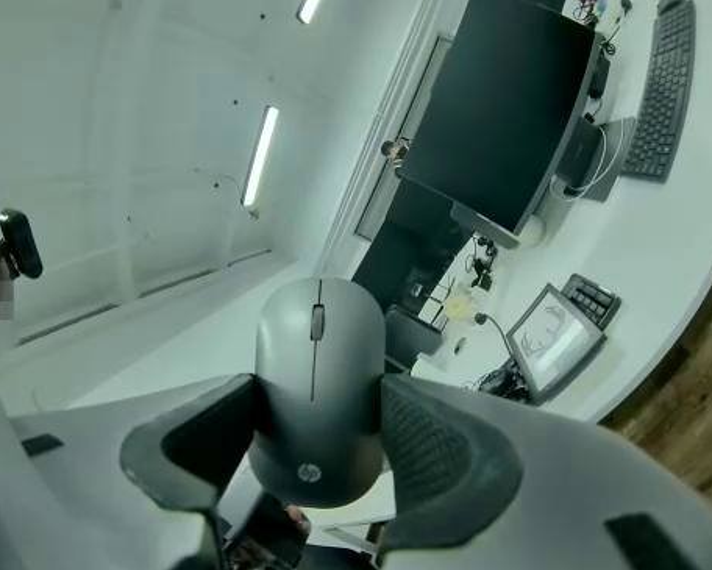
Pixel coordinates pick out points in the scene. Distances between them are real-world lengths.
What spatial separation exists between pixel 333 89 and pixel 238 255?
303.7 centimetres

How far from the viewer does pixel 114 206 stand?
140.7cm

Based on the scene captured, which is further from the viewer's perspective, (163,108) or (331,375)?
(163,108)

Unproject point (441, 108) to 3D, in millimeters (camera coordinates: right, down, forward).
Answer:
(208, -393, 443)

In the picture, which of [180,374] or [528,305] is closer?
[528,305]

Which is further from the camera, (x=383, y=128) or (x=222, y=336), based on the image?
(x=383, y=128)

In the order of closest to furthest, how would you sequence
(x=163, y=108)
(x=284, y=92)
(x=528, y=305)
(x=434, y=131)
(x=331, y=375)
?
(x=331, y=375), (x=434, y=131), (x=528, y=305), (x=163, y=108), (x=284, y=92)

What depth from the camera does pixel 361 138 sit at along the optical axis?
2.847 meters

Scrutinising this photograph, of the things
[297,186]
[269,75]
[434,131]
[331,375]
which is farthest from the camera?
[297,186]

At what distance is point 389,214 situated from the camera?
1018 mm

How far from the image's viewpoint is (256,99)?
221.9cm

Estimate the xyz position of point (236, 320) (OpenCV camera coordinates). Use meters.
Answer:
(-1.370, 0.446, 2.516)

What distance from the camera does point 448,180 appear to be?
0.501 metres

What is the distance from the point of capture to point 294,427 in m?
0.095

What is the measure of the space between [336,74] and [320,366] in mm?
4072

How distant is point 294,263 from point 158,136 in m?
2.811

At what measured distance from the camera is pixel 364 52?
8.033ft

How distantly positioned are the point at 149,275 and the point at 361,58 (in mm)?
4156

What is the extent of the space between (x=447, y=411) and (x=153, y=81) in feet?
8.793

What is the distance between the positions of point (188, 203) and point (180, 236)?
17.66 inches

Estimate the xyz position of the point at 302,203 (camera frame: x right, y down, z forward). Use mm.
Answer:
(-868, -1326, 3613)

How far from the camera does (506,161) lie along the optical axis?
43.2 centimetres

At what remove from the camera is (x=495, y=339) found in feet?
1.967
